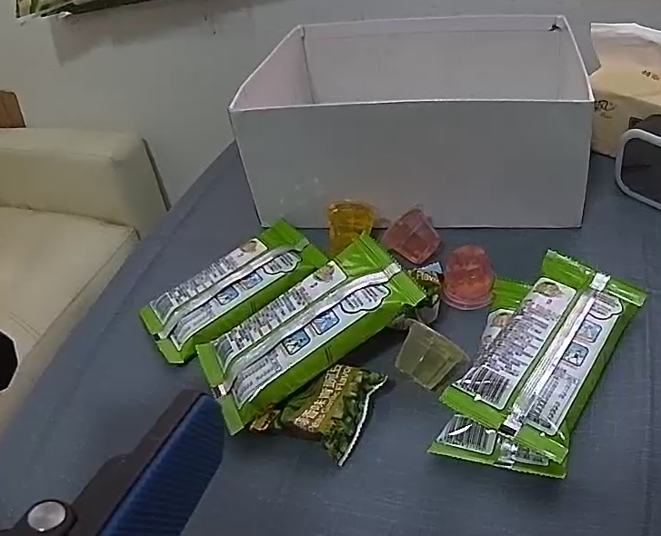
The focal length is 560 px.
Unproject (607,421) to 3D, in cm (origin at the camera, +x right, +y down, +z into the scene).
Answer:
(16.4, 9.7, 30.2)

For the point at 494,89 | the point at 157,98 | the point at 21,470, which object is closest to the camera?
the point at 21,470

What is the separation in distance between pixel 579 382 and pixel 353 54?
16.97 inches

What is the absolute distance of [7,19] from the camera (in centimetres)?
97.8

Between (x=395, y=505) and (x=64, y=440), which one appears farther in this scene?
(x=64, y=440)

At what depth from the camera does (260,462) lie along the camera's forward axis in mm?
334

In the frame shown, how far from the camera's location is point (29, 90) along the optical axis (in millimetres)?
1081

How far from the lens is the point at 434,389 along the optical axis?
0.349 m

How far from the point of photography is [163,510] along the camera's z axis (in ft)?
0.297

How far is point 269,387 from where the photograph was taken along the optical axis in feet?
1.115

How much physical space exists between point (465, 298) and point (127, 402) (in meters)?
0.260

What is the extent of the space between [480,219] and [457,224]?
20mm

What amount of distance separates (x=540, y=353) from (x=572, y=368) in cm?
2.1

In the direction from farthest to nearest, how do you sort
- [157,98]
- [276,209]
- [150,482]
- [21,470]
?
[157,98] > [276,209] > [21,470] > [150,482]

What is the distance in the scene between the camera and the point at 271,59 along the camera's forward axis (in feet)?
1.669

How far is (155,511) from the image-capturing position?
0.088 meters

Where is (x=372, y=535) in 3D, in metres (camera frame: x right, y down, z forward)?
(0.017, 0.149, 0.287)

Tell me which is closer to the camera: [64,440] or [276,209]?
[64,440]

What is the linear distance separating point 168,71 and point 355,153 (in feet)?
1.967

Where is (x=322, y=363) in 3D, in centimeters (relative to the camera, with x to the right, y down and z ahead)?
(-0.6, 5.9, 34.5)

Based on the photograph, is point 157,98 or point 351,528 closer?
point 351,528

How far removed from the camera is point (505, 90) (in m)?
0.562

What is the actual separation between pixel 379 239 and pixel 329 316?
13.1cm
